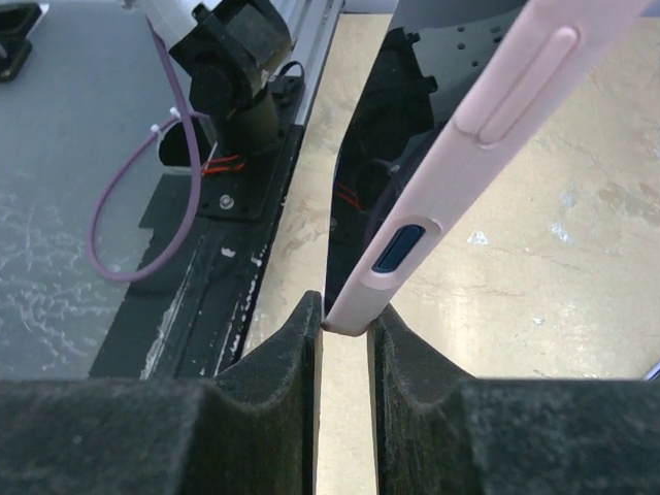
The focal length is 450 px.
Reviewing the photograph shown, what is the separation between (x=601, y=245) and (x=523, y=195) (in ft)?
0.257

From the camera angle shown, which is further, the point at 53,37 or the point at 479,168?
the point at 53,37

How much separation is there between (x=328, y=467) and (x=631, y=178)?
14.16 inches

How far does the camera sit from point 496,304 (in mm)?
347

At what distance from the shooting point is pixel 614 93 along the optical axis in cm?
45.2

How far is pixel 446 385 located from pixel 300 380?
25 millimetres

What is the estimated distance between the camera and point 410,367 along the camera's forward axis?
0.083 m

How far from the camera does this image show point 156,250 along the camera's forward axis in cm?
40.9

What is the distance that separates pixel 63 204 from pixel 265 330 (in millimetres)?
255

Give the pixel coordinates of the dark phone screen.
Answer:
(370, 155)

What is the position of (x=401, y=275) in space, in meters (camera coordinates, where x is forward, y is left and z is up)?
(0.100, -0.016, -0.006)

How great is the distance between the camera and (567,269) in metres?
0.354

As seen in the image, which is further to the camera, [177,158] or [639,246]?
[177,158]

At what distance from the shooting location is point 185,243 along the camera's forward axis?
409mm

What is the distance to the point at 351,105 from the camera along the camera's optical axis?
0.491 meters

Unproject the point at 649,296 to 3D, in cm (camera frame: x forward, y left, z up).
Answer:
(33.3, -24.8, -3.8)

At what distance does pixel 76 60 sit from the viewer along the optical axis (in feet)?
1.921

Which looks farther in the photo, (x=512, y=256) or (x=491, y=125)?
(x=512, y=256)
